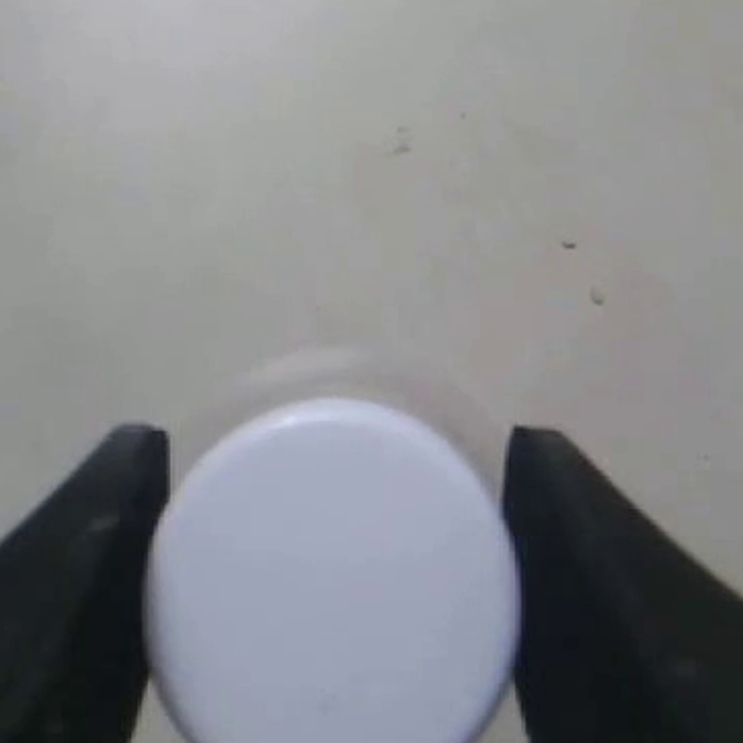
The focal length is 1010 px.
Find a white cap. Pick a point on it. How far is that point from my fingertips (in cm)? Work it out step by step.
Where the fingertips would meet: pixel (341, 496), depth ≈ 12.0 cm
White cap: pixel (333, 583), depth ≈ 9.9 cm
Forward = object depth - fingertip depth = 9.9 - 12.0 = -2.1 cm
Right of the fingertips ≈ -0.1 cm
Down from the fingertips ≈ 0.3 cm
Straight-line distance = sqrt(forward^2 + right^2 + down^2) = sqrt((-2.1)^2 + (-0.1)^2 + 0.3^2) = 2.1 cm
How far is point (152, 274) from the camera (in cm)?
26.3
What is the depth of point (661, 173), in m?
0.265
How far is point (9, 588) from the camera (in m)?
0.080
